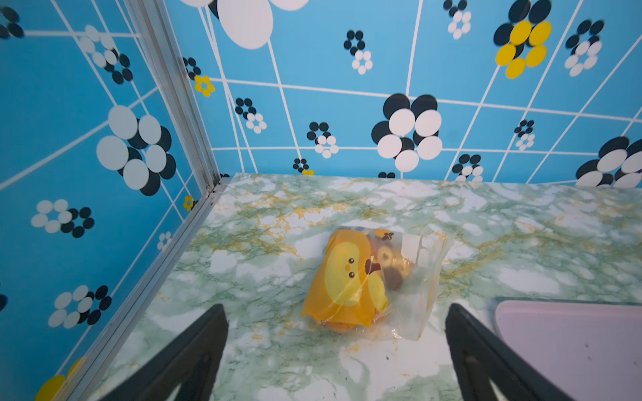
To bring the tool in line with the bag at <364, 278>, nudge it right.
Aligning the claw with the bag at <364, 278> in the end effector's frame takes 4.5 centimetres right and 14.8 centimetres down.
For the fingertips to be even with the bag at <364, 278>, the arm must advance 15.5 centimetres.
